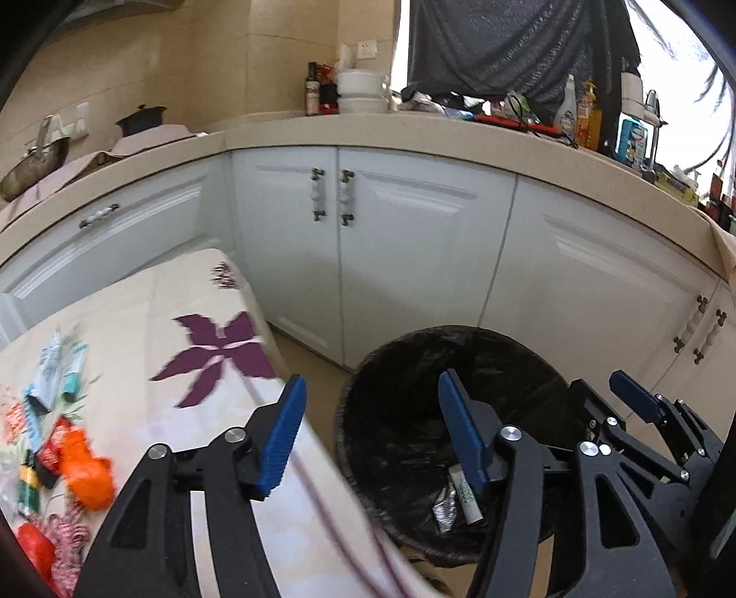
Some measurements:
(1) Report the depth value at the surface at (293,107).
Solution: 80.1 centimetres
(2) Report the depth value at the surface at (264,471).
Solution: 6.6 centimetres
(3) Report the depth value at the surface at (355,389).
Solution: 27.4 centimetres
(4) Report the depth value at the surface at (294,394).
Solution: 10.6 centimetres
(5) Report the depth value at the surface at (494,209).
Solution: 40.1 centimetres
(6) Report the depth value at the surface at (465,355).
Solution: 34.8 centimetres
